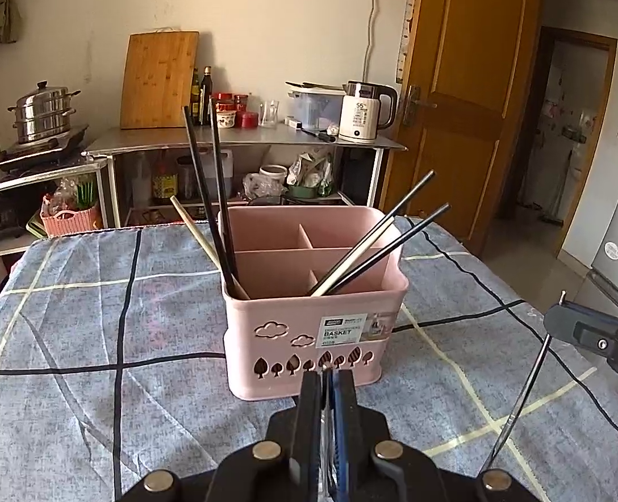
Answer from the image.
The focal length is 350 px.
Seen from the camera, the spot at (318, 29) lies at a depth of 142.1 centimeters.
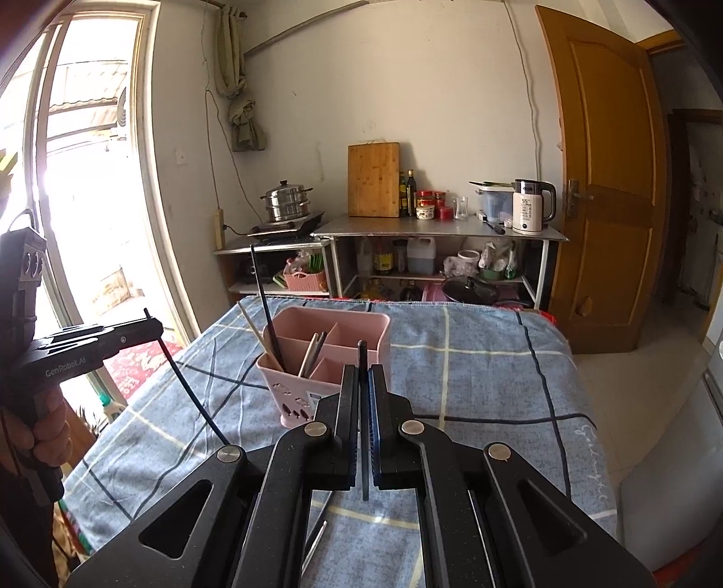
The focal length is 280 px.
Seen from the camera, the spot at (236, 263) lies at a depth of 160.4 centimeters.
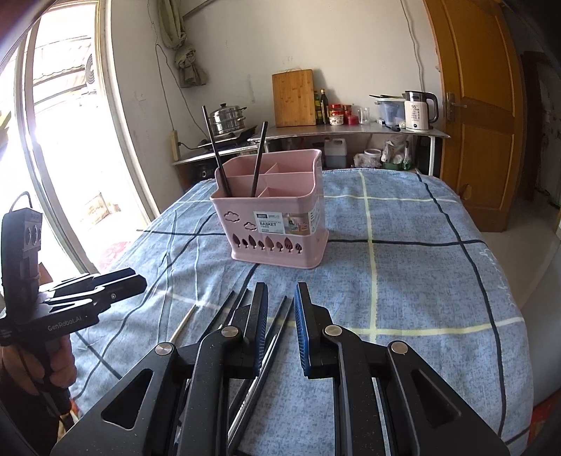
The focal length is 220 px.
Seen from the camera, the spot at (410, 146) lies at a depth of 123.9 centimeters.
